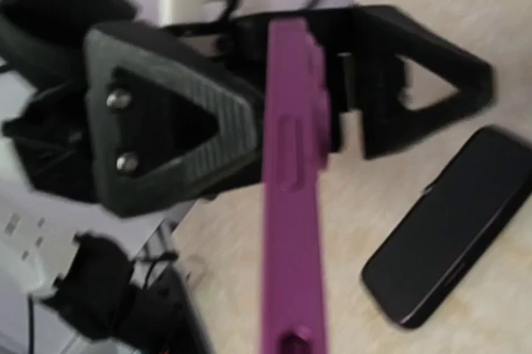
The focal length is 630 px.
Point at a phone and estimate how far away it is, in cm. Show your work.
Location: (482, 186)
Endpoints: (381, 309), (521, 138)
Apparent size = √((521 - 381)² + (309 - 138)²) = 221 px
Physical size ≈ 15.2 cm
Depth = focal length · physical size / apparent size = 630 · 15.2 / 221 = 43.3 cm
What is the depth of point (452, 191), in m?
0.436
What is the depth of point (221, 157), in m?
0.166
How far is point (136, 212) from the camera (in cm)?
19.9
